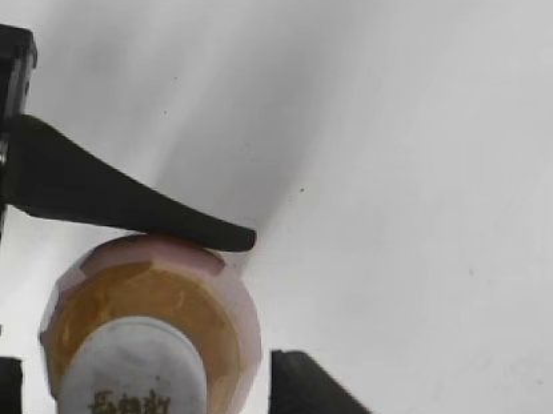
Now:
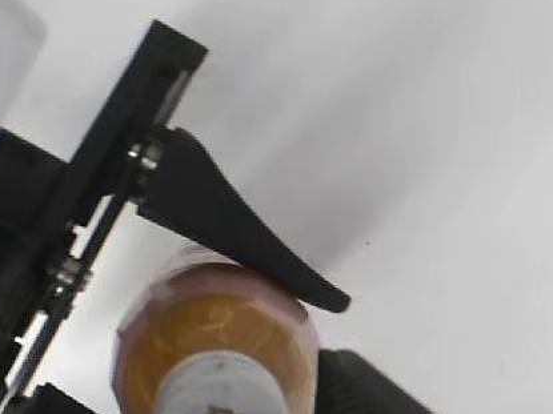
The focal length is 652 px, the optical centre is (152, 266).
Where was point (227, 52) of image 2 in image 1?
[106, 37]
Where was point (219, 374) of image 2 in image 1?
[109, 345]
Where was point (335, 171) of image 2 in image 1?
[245, 123]
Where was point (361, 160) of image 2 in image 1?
[268, 105]
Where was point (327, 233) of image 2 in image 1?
[256, 186]
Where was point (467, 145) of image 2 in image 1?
[365, 61]
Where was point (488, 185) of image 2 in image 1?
[397, 94]
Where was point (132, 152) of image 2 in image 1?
out of view
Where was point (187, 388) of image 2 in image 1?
[80, 368]
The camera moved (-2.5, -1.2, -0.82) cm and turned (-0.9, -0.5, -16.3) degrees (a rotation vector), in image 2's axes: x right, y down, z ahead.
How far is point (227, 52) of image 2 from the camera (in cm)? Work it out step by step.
Same point in image 1: (106, 37)
Lens distortion: small
Corrected for the turn = (106, 37) rotated by (0.9, 0.5, 16.3) degrees = (179, 23)
Parallax in x = 179 - 227 = -48 px
Pixels from centre = 179 - 152 = 27 px
Depth = (focal length × move right - pixels from centre × move ahead) / parallax = (652 × (-2.5) - 27 × (-0.82)) / (-48) = (-1630 - (-22.14)) / (-48) = -1607.86 / (-48) = 33.5 cm
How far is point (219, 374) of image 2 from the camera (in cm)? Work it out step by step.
Same point in image 1: (109, 345)
Lens distortion: small
Corrected for the turn = (109, 345) rotated by (0.9, 0.5, 16.3) degrees = (96, 320)
Parallax in x = 96 - 219 = -123 px
Pixels from centre = 96 - 152 = -56 px
Depth = (focal length × move right - pixels from centre × move ahead) / parallax = (652 × (-2.5) - (-56) × (-0.82)) / (-123) = (-1630 - 45.92) / (-123) = -1675.92 / (-123) = 13.6 cm
